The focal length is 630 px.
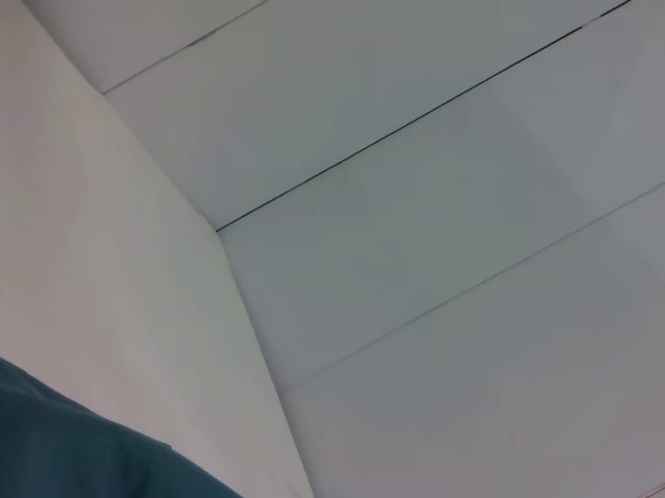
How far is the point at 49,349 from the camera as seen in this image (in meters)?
0.439

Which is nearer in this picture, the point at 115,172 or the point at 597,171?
the point at 115,172

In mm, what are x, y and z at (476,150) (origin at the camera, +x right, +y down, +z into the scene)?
(281, -192, 1185)

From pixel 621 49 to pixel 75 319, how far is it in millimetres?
1133

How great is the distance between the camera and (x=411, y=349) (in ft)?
3.321

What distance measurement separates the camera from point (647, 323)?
0.925 metres

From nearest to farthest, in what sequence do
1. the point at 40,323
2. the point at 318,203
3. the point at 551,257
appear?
1. the point at 40,323
2. the point at 551,257
3. the point at 318,203

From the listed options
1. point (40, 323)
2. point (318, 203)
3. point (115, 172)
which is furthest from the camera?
point (318, 203)

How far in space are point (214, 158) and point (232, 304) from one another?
0.269m

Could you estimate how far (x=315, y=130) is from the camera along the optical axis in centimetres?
117.7

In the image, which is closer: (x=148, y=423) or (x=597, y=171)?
(x=148, y=423)

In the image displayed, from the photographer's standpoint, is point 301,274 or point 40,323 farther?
point 301,274

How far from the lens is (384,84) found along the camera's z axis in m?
1.160

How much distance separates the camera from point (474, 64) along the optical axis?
121.0 centimetres

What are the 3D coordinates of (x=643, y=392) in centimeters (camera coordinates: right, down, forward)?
(43.6, 19.1, 87.6)

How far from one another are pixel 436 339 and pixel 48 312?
669 mm

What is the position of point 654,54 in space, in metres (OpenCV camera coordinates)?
(0.612, -0.372, 1.190)

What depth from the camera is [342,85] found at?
1.124 meters

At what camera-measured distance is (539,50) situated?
1.250 metres

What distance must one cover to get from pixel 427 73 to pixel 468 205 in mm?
265

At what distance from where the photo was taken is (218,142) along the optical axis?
43.75 inches

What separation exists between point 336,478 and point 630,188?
66.7 centimetres

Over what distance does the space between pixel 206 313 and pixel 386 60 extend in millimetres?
562
